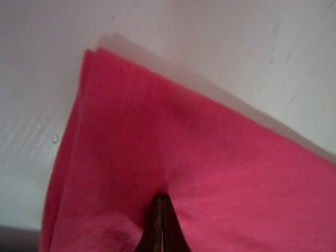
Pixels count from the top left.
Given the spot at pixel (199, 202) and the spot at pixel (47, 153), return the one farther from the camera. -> I'd go with the spot at pixel (199, 202).
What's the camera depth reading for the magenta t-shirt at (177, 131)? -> Its depth is about 7.9 cm.
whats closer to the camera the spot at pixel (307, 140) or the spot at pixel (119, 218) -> Should be the spot at pixel (119, 218).
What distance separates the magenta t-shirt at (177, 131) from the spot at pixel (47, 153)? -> Around 6.9 cm.
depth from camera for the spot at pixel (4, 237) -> Depth: 7.7 cm.
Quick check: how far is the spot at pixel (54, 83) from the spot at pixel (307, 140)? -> It comes to 17.4 cm.
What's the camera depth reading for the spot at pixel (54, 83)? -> Its depth is about 6.1 cm.
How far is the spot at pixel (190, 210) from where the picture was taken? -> Close to 9.7 cm.
